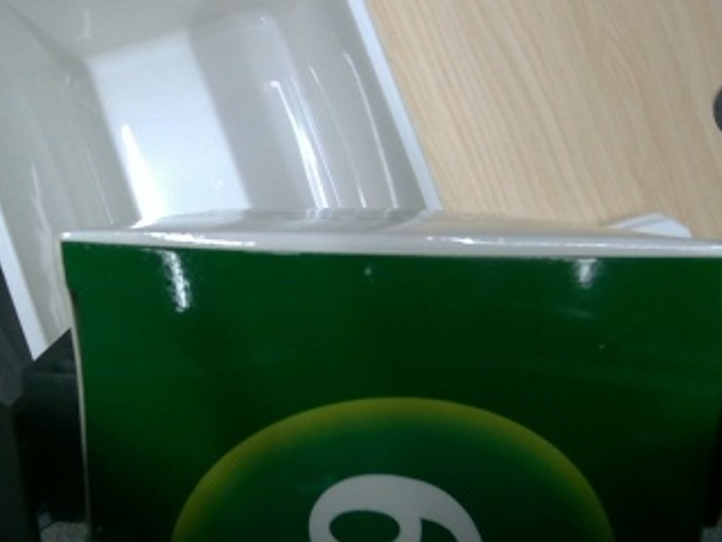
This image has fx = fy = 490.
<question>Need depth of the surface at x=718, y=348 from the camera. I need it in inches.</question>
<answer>Somewhere near 3 inches.</answer>
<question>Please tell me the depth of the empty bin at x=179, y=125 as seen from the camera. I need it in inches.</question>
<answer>Estimated at 13 inches.</answer>
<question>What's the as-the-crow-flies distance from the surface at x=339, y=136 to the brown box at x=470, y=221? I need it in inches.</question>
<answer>I can't tell, because I don't see any brown box.</answer>
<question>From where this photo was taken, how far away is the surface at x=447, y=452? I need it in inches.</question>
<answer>That's 3 inches.</answer>
